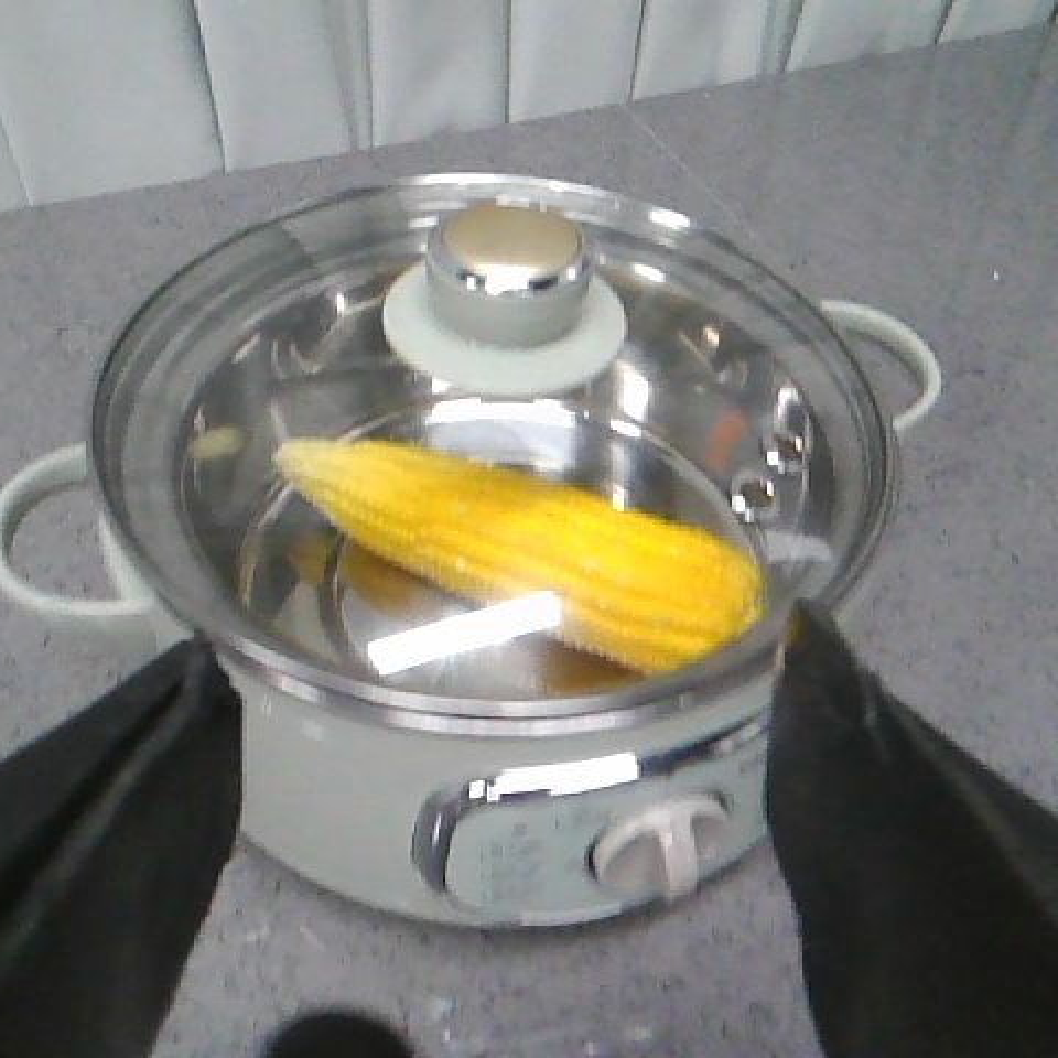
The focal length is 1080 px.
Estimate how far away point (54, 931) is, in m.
0.075
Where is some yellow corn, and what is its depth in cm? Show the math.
Location: (653, 594)
Opposite edges: (495, 601), (535, 479)
Apparent size = sqrt((535 - 495)**2 + (601 - 479)**2) = 128 px
Actual size ~ 4.3 cm
Distance = focal length * actual size / apparent size = 1080 * 4.3 / 128 = 36.3 cm
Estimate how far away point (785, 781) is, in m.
0.109
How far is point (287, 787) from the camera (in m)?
0.295
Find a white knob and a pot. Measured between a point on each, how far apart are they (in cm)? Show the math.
White knob: pixel (653, 854), depth ~ 27.8 cm
Pot: pixel (552, 329), depth ~ 29.1 cm
Difference in the image plane ~ 13.9 cm
Depth difference = 29.1 - 27.8 = 1.3 cm
Distance = sqrt(difference in the image plane**2 + depth difference**2) = sqrt(13.9**2 + 1.3**2) = 14.0 cm
